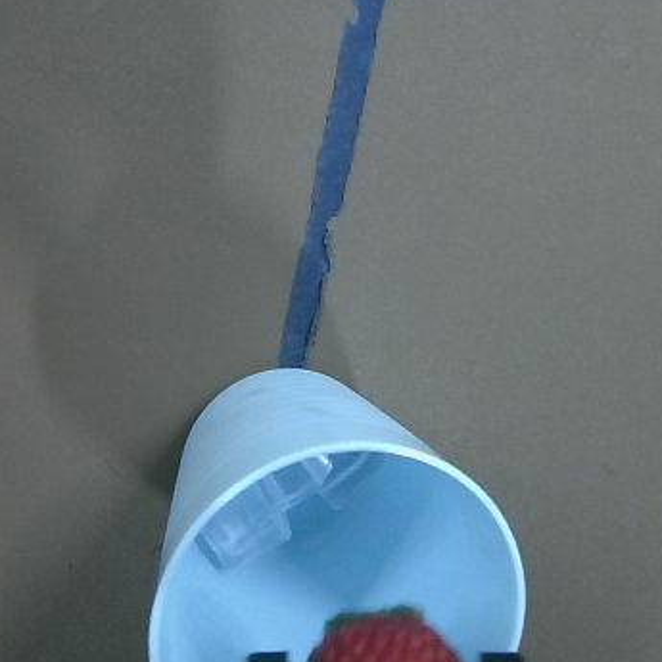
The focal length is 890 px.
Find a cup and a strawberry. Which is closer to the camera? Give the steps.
Cup: at (446, 538), depth ≈ 21.3 cm
Strawberry: at (386, 643), depth ≈ 15.3 cm
Compare the depths: 15.3 < 21.3
Answer: strawberry
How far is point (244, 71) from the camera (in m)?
0.240
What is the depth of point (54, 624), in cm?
25.2
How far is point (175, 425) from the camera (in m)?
0.251
